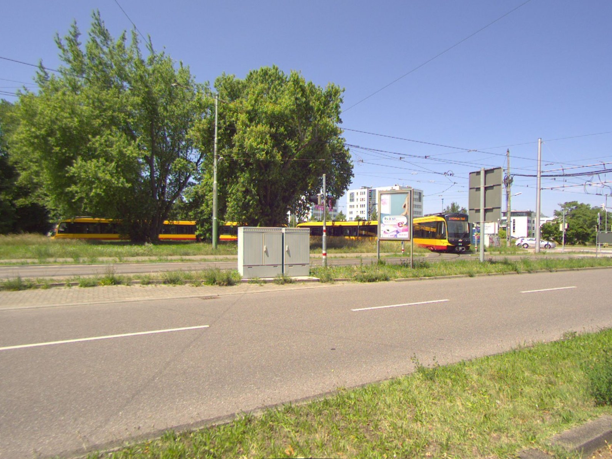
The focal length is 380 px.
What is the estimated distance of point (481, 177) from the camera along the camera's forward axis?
17.9 m

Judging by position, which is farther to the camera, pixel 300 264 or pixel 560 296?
pixel 300 264

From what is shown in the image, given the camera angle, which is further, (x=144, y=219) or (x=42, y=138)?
(x=144, y=219)

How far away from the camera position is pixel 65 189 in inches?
1358

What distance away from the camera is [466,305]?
8.10 metres

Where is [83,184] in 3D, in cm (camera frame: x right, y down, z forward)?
(-1753, -344, 2963)

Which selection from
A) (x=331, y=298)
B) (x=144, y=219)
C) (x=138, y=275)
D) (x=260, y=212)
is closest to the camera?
(x=331, y=298)

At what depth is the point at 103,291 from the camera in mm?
9616

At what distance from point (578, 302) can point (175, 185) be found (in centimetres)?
4468

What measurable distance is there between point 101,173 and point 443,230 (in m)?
28.0

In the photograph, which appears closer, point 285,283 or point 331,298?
point 331,298

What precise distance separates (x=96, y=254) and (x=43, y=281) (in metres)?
8.00

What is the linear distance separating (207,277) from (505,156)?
137 ft

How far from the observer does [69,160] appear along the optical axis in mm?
33900

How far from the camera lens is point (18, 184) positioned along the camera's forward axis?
63946mm

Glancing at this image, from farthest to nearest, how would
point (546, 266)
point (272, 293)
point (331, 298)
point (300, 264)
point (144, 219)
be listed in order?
1. point (144, 219)
2. point (546, 266)
3. point (300, 264)
4. point (272, 293)
5. point (331, 298)

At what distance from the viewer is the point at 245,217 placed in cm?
3027

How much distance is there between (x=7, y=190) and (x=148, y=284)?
2643 inches

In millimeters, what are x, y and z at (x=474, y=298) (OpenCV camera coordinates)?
(4045, 1584, 9023)

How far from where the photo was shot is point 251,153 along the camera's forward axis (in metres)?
26.2

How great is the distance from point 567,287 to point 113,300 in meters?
12.4

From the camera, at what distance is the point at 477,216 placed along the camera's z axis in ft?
58.5

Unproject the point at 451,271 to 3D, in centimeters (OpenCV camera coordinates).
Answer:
(564, 159, 1468)
